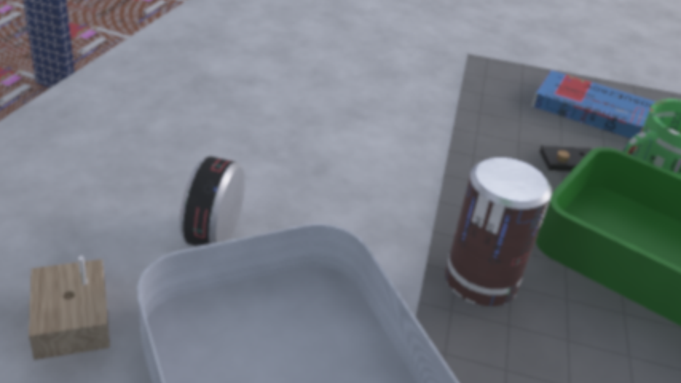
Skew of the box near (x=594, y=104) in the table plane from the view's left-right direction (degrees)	28
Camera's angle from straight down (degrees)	52
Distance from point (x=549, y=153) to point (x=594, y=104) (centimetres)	13
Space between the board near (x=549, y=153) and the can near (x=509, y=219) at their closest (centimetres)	18
